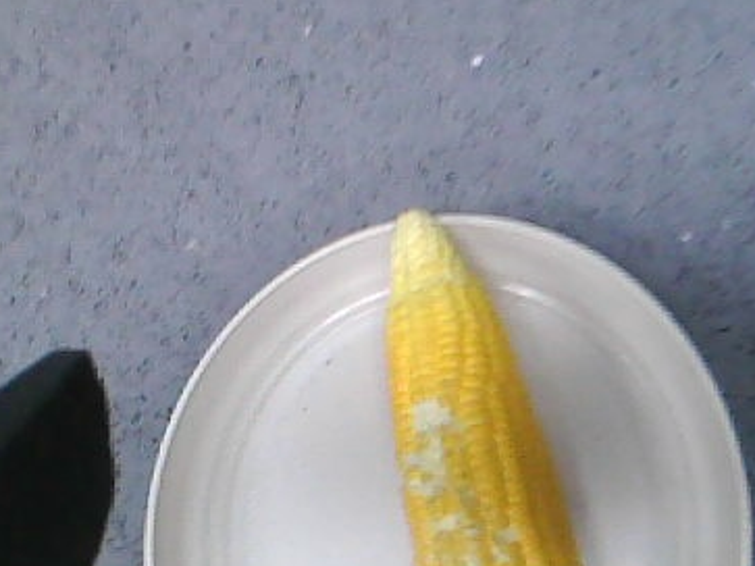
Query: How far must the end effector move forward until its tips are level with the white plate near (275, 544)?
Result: Looks like 17.6 centimeters.
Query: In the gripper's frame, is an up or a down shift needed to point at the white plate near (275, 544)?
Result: It's down.
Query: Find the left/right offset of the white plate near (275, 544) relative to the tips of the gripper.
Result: 5.6 centimeters left, approximately.
